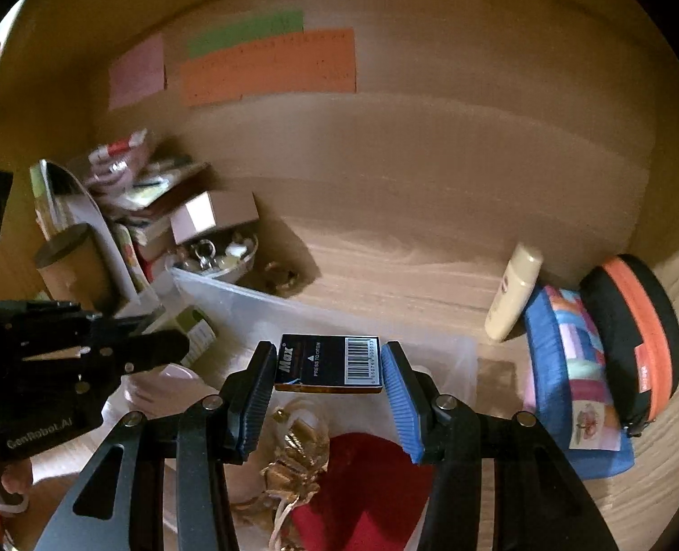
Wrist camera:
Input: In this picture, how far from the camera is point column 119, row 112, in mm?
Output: About 271mm.
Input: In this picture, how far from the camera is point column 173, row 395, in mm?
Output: About 144mm.
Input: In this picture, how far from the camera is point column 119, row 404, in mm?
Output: About 122mm.
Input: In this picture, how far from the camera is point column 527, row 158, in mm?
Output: About 191mm.
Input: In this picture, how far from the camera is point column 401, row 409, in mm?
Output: About 86mm.
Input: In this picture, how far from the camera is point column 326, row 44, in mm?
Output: About 186mm.
